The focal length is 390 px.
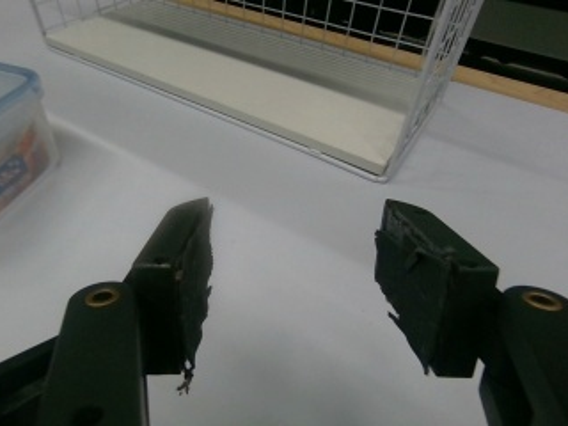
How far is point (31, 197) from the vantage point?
252mm

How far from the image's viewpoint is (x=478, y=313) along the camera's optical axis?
0.075 m

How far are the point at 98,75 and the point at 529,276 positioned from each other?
0.401m

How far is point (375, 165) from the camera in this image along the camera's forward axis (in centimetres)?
29.2

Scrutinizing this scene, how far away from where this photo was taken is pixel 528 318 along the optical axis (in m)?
0.066

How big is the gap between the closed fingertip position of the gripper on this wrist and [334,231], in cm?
14.7

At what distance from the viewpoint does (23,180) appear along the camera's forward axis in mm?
246

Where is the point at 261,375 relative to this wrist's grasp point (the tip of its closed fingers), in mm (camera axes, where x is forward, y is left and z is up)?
(74, 12, -72)

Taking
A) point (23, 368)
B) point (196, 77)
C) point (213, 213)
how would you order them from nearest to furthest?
point (23, 368), point (213, 213), point (196, 77)

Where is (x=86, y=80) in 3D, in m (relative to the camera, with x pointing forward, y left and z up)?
(0.365, 0.195, 0.130)

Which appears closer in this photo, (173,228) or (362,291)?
(173,228)

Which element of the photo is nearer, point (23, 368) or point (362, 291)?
point (23, 368)

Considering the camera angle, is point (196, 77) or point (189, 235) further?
point (196, 77)

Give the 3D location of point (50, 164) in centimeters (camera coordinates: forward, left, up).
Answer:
(26.7, 16.9, 3.5)

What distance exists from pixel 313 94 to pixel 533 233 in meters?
0.203

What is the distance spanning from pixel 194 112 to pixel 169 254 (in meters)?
0.288

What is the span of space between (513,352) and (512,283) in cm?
20.6

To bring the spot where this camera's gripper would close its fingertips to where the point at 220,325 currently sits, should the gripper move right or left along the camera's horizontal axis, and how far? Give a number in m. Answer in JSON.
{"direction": "left", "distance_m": 0.034}

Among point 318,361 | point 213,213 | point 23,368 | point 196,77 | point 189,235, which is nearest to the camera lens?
point 23,368

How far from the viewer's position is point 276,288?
221 millimetres

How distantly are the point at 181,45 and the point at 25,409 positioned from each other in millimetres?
411

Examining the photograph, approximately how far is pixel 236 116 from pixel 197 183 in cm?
8.4

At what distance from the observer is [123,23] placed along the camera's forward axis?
1.428 ft

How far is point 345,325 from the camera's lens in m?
0.210

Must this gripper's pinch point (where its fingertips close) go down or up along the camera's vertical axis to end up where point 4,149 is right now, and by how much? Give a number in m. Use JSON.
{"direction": "up", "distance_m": 0.045}

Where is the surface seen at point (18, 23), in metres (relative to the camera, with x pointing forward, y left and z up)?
(0.447, 0.325, 0.232)

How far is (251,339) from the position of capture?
0.198 metres
